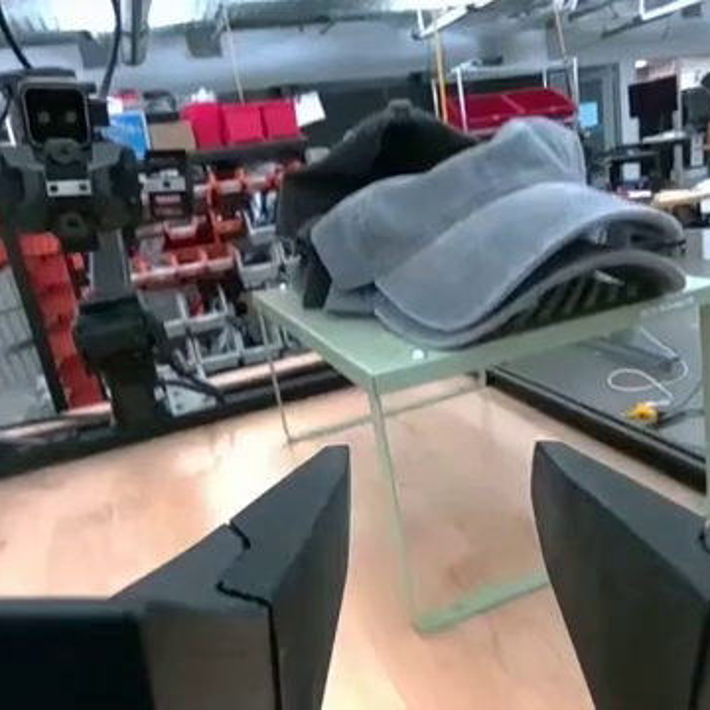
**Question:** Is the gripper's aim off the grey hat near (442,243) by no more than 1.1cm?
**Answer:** no

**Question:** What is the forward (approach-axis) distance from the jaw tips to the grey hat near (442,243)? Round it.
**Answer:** around 25cm

